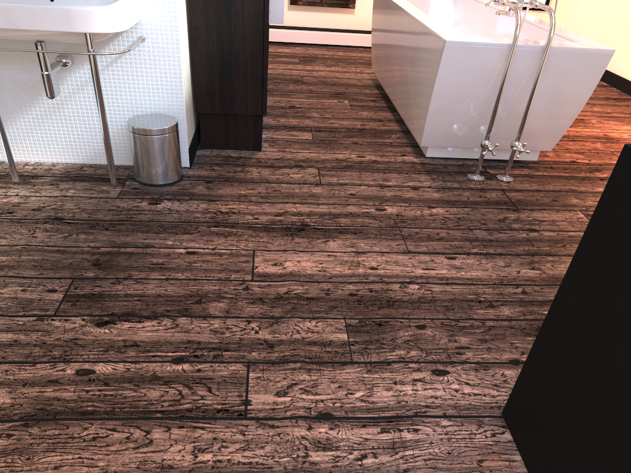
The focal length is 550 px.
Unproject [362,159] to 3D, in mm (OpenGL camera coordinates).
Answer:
(252, 538, -2962)

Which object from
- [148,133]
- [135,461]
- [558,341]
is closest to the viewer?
[558,341]

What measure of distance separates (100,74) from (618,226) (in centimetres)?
222

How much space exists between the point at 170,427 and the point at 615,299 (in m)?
1.05

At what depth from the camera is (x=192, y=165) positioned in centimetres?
274

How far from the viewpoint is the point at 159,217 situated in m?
2.26

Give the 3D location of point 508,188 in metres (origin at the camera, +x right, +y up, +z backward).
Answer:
(0.97, 0.35, -2.75)

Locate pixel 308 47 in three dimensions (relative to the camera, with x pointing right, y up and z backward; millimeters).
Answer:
(-71, 2105, -5438)

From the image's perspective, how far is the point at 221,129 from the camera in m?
2.88

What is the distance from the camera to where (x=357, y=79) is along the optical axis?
4.45 meters

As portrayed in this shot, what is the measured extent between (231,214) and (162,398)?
105 cm

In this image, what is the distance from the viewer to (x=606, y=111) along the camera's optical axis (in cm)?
411

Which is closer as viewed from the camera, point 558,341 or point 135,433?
point 558,341

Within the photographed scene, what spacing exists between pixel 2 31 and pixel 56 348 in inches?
50.7

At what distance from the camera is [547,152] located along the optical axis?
3.24m

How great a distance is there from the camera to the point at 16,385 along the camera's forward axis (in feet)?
4.76

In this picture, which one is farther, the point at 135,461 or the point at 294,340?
the point at 294,340

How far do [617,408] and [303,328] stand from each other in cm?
93

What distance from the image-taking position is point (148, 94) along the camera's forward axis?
250cm

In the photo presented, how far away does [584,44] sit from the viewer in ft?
8.52

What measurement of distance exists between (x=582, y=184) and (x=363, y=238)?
4.57ft

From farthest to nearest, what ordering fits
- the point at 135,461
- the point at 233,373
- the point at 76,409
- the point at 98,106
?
the point at 98,106
the point at 233,373
the point at 76,409
the point at 135,461

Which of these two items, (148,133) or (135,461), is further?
(148,133)
